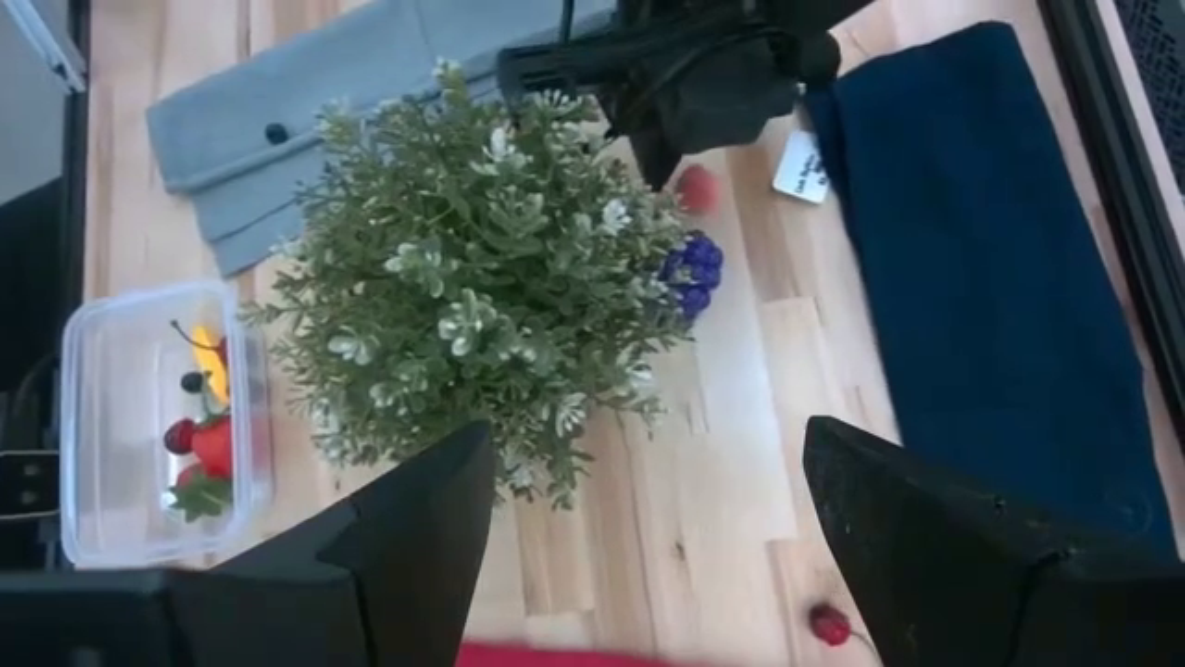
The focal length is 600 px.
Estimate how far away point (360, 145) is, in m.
0.24
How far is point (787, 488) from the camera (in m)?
0.37
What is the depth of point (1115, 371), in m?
0.35
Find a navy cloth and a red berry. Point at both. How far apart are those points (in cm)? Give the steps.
Navy cloth: pixel (982, 260), depth ~ 37.6 cm
Red berry: pixel (830, 625), depth ~ 35.1 cm
Gap across the image ~ 24.2 cm
Depth gap = 37.6 - 35.1 = 2.5 cm
Total distance = sqrt(gap across the image**2 + depth gap**2) = sqrt(24.2**2 + 2.5**2) = 24.3 cm
